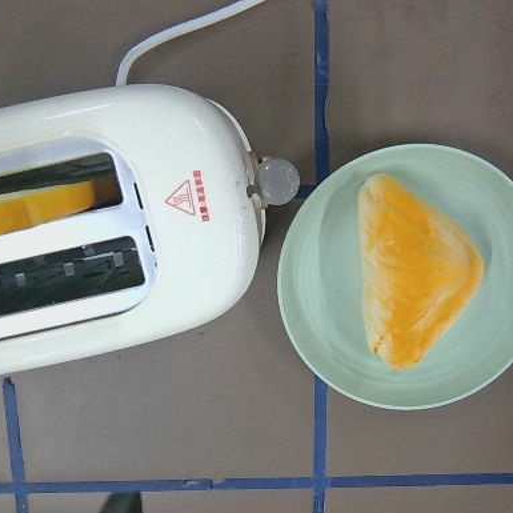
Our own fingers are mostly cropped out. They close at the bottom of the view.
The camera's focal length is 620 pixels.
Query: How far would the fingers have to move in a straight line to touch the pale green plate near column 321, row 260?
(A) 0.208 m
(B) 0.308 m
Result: (B)
